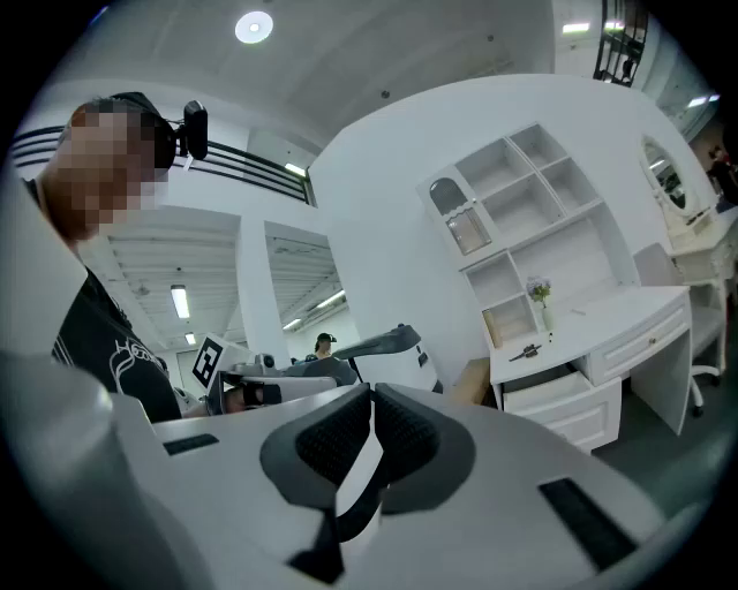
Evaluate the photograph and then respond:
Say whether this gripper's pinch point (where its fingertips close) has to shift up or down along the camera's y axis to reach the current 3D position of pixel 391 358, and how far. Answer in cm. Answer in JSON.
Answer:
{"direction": "down", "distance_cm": 30.1}

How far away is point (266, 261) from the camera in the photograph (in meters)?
1.34

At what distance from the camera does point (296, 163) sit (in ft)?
8.92

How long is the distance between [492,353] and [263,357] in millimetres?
1087

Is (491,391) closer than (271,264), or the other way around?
(491,391)

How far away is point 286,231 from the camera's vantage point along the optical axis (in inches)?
66.51

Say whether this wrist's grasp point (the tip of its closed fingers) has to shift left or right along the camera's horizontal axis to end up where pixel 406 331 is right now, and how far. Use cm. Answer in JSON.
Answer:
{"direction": "right", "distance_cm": 23.1}

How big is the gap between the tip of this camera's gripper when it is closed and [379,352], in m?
0.88

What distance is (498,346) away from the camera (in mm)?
854

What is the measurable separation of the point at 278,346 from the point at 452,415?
52.96 inches

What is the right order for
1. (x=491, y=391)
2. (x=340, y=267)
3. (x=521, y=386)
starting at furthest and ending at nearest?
(x=340, y=267) → (x=491, y=391) → (x=521, y=386)

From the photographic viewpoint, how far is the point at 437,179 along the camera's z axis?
39.76 inches

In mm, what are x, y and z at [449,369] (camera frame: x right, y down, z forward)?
(634, 600, 1275)

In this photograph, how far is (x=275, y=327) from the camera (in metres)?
1.20

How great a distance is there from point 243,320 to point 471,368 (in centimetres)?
167.6

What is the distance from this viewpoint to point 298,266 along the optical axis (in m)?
2.87

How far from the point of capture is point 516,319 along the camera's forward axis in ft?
3.17

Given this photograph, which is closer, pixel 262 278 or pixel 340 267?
pixel 262 278

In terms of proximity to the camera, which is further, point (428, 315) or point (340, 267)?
point (340, 267)

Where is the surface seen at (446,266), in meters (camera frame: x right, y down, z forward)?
(0.597, -0.223, 1.288)

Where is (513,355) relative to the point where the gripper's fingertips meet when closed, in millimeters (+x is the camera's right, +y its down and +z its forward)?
(708, 243, 580)

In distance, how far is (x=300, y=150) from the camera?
2.61 metres

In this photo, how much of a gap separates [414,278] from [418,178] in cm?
92.5

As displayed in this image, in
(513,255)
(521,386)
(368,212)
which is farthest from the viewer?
(368,212)

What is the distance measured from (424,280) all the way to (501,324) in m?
0.66

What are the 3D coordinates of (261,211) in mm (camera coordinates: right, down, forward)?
(-1074, -825, 1450)

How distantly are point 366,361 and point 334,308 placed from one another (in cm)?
358.0
